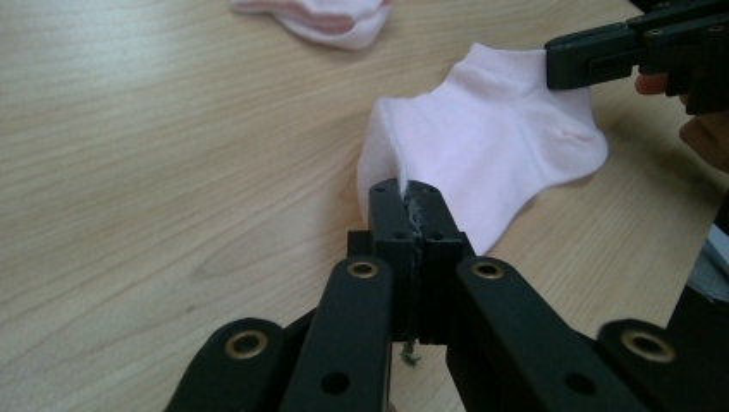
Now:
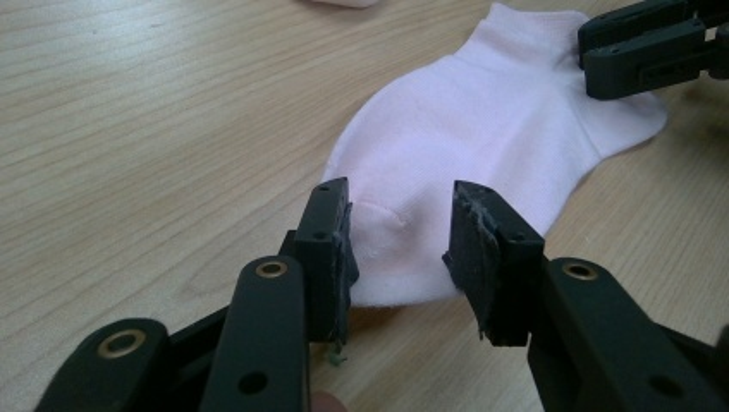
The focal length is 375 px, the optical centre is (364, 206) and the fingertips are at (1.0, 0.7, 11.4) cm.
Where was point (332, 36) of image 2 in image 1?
[328, 72]
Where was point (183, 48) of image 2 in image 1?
[200, 72]
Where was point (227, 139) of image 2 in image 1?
[236, 151]
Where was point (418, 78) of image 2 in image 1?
[400, 110]
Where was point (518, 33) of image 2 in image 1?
[490, 72]
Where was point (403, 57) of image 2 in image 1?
[386, 94]
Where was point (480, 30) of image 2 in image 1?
[456, 70]
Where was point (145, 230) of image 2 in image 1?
[166, 221]
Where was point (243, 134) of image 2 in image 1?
[250, 148]
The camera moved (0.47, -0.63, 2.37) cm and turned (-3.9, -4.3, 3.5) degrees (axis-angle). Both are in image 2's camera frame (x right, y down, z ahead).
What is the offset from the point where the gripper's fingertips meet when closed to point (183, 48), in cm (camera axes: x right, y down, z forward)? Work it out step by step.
In image 1: (200, 72)
Lens distortion: small
With the camera's turn undone = (200, 72) rotated by (3.9, 4.3, -3.5) degrees = (220, 57)
Disparity in x = 220 − 183 = 37 px
Pixels from centre = 220 − 364 = -144 px
Depth = (focal length × move right − pixels from centre × move ahead) / disparity = (375 × 0.47 − (-144) × 2.37) / 37 = (176.25 − (-341.28)) / 37 = 517.53 / 37 = 14.0 cm
Right of the camera ≈ -6.9 cm
Down from the camera ≈ -6.0 cm
From the fingertips = (right, down, depth) − fingertips = (-6.9, -6.0, 14.0) − (1.0, 0.7, 11.4) = (-7.9, -6.7, 2.6) cm
Between the fingers? no
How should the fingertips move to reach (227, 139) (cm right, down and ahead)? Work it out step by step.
In image 1: (236, 151)
Lens distortion: small
With the camera's turn undone = (236, 151) rotated by (3.9, 4.3, -3.5) degrees = (262, 133)
Disparity in x = 262 − 227 = 35 px
Pixels from centre = 262 − 364 = -102 px
Depth = (focal length × move right − pixels from centre × move ahead) / disparity = (375 × 0.47 − (-102) × 2.37) / 35 = (176.25 − (-241.74)) / 35 = 417.99 / 35 = 11.9 cm
Right of the camera = (x − centre x) × depth / focal length = (227 − 364) × 11.9 / 375 = -4.3 cm
Down from the camera = (y − centre y) × depth / focal length = (139 − 206) × 11.9 / 375 = -2.1 cm
From the fingertips = (right, down, depth) − fingertips = (-4.3, -2.1, 11.9) − (1.0, 0.7, 11.4) = (-5.3, -2.8, 0.5) cm
Between the fingers? no
